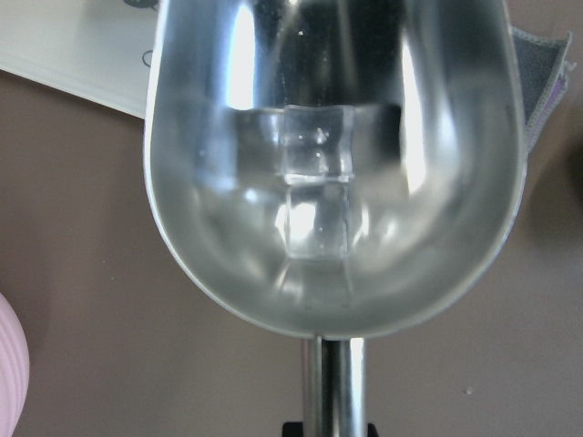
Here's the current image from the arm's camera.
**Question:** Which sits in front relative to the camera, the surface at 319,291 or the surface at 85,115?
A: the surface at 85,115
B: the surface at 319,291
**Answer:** B: the surface at 319,291

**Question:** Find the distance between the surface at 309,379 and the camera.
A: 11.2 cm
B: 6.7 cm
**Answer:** A: 11.2 cm

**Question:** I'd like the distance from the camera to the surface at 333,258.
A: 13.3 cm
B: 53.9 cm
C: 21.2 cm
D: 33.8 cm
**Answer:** A: 13.3 cm

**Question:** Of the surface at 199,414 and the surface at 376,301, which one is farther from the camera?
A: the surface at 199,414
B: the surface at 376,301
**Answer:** A: the surface at 199,414

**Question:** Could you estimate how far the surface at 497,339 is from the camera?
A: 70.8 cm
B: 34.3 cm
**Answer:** B: 34.3 cm

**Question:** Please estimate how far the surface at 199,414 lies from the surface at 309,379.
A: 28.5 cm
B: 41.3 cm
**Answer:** A: 28.5 cm

